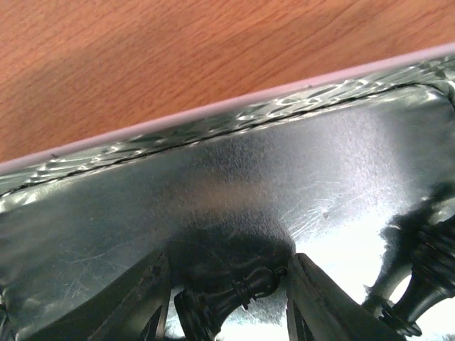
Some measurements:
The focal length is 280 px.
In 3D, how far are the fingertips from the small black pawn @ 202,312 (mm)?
19
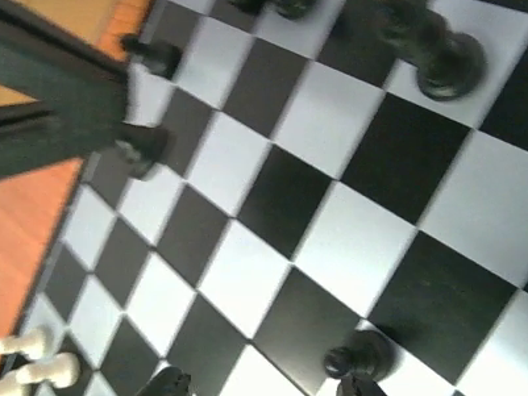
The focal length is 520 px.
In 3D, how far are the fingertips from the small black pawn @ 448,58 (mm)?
95
